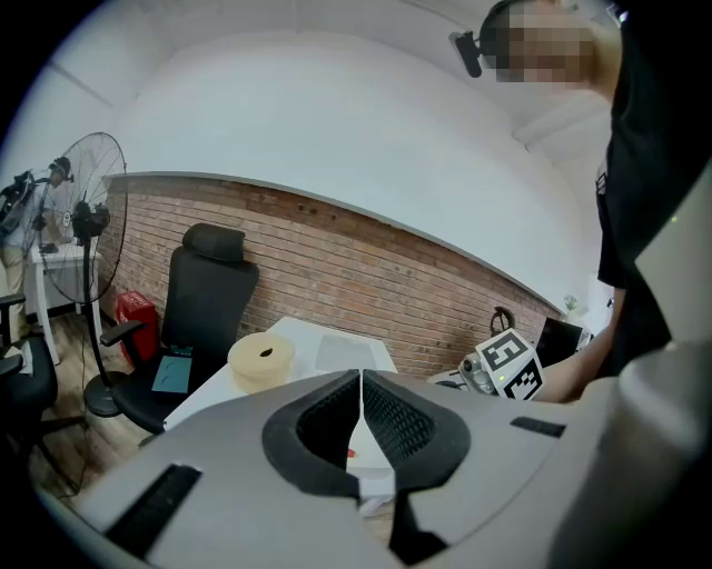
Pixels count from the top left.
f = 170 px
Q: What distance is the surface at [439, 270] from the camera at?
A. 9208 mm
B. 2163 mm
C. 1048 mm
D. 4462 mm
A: C
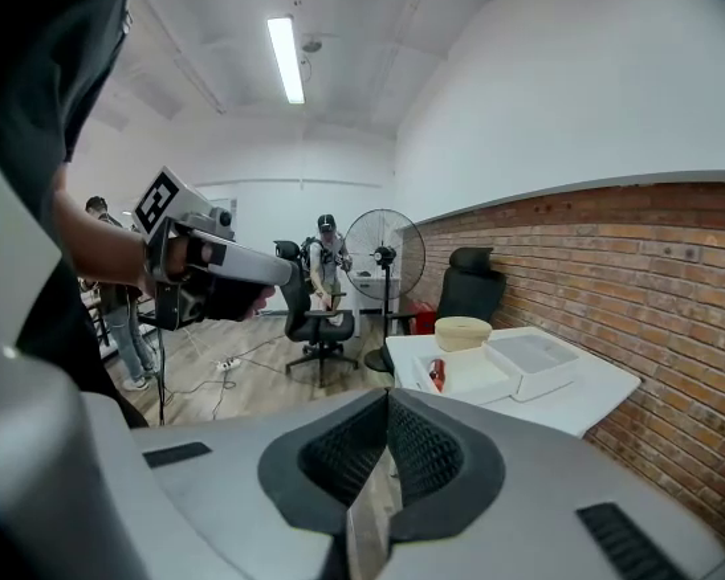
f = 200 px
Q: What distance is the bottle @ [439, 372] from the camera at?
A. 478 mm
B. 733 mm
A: A
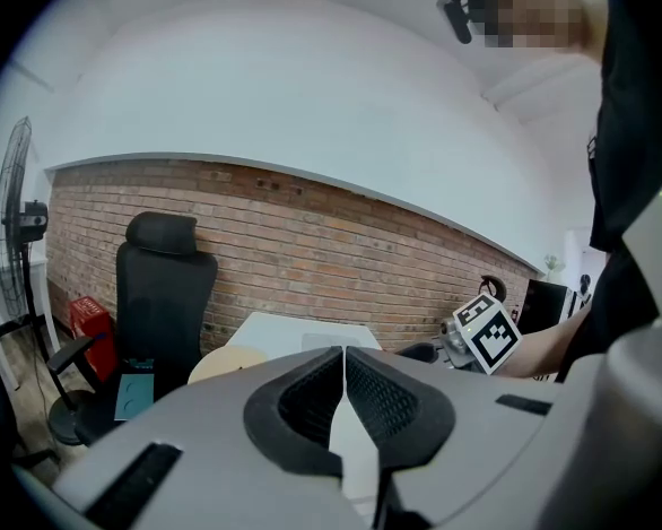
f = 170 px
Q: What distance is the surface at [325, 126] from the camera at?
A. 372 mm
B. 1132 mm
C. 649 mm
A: C
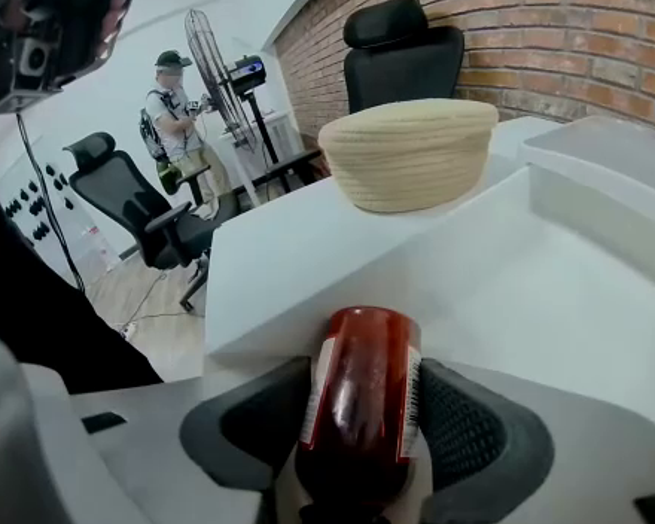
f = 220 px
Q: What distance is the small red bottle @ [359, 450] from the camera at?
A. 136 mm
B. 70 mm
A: B
